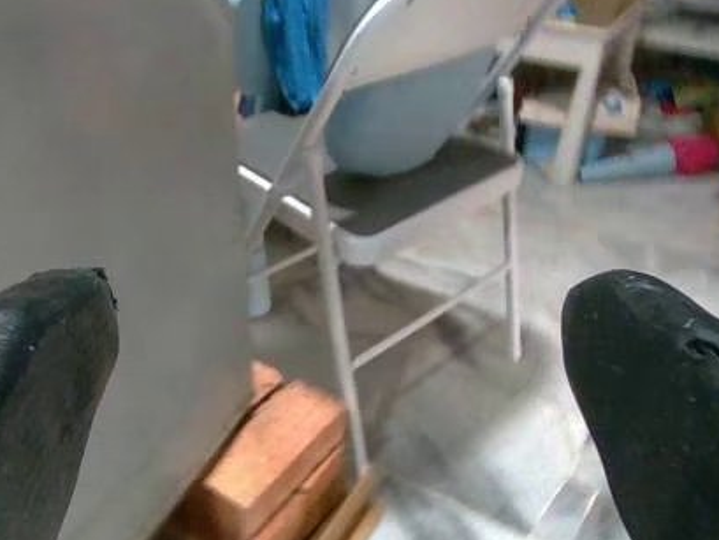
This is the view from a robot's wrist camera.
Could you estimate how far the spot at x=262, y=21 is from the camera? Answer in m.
1.072 m
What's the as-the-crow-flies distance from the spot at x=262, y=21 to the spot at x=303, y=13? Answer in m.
0.065 m
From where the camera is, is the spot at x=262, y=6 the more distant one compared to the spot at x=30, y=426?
yes
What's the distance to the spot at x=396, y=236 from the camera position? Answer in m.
0.947 m
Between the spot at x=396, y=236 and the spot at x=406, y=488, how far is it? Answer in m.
0.396 m
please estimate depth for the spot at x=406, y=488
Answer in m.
1.081 m
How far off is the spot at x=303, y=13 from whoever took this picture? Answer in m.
1.089 m
